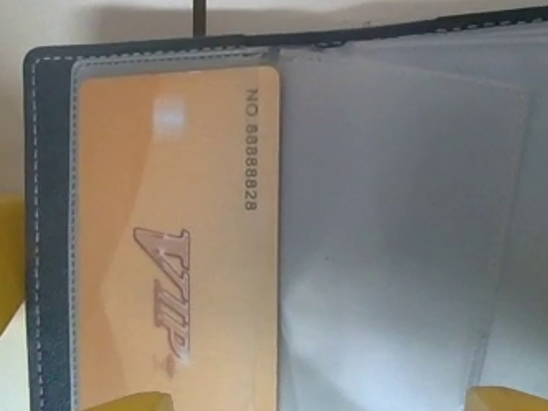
Prompt: Any idea how far the open card holder seen at (405, 259) is from the point at (261, 91)?
[A] 2.9 inches
[B] 1.8 inches
Response: B

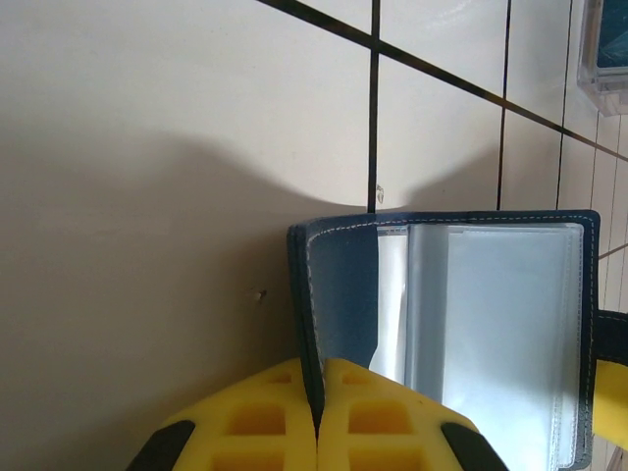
Prompt: Any idea how far the cards seen at (608, 35) is from the point at (440, 387)?
[A] 10.9 inches
[B] 16.3 inches
Response: A

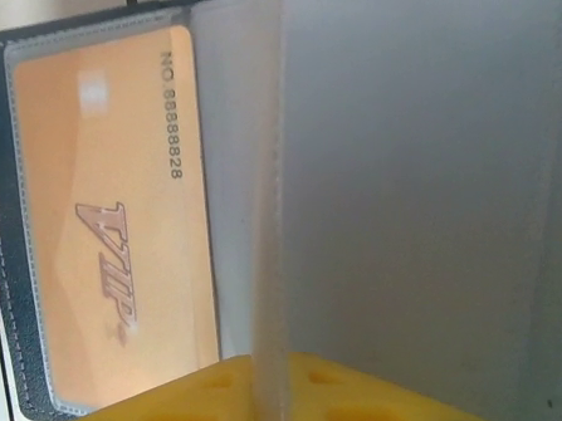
Prompt: Any idea how far the point at (336, 224) is from the tan-orange card seen at (103, 230)?
[A] 2.1 inches
[B] 0.4 inches
[C] 0.2 inches
[D] 1.0 inches
Response: A

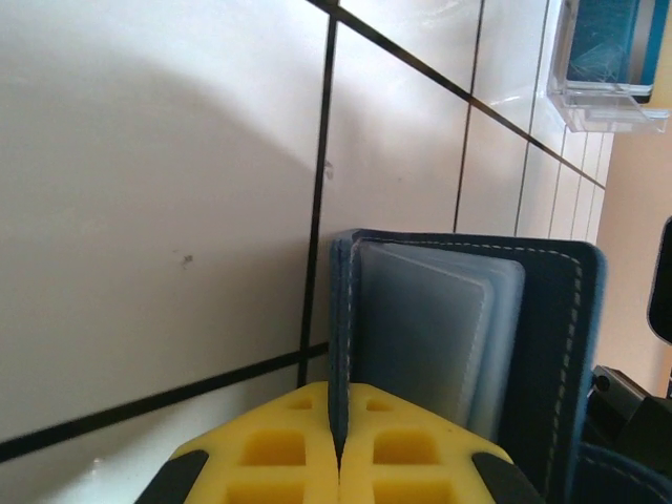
Prompt: Any idea how far the point at (449, 143) is from the cards seen at (601, 42)?
[A] 7.4 inches
[B] 3.1 inches
[C] 11.4 inches
[D] 4.8 inches
Response: A

